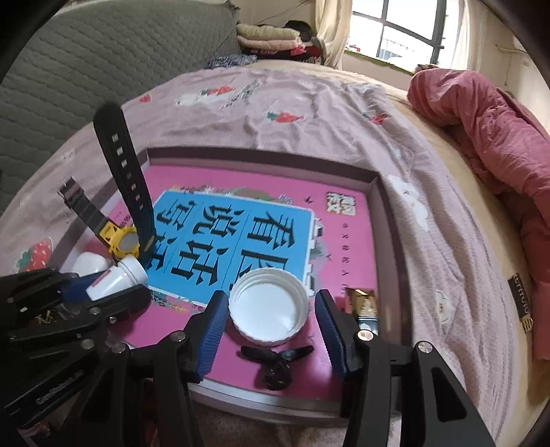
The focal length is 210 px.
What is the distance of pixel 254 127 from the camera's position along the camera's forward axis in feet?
1.034

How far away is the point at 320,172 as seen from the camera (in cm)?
22.2

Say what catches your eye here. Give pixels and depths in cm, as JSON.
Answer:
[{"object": "bottle", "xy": [116, 279], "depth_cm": 11.3}, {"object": "strawberry-print bedsheet", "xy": [309, 113], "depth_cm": 37.2}, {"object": "gold packet", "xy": [364, 303], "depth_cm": 12.1}, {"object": "upturned white cap", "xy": [268, 309], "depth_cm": 13.1}]

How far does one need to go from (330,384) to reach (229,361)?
6.6 centimetres

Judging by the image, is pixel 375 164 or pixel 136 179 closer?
pixel 136 179

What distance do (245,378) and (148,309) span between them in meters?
0.086

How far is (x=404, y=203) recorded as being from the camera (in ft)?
0.669

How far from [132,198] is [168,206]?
106 millimetres

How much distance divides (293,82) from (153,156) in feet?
1.684

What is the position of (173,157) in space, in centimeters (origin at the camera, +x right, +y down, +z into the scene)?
(-13.1, -10.9, 23.9)

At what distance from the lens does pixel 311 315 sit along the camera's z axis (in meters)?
0.137

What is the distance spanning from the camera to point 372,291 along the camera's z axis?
12.7cm

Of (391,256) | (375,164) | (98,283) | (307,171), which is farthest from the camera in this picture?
(375,164)

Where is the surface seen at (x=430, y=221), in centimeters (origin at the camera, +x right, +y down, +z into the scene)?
(20.7, -2.5, 22.0)

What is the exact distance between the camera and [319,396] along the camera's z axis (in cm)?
10.3

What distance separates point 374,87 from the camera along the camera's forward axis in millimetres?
512

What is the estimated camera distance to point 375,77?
1776 millimetres

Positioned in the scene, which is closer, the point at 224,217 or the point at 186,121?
the point at 224,217
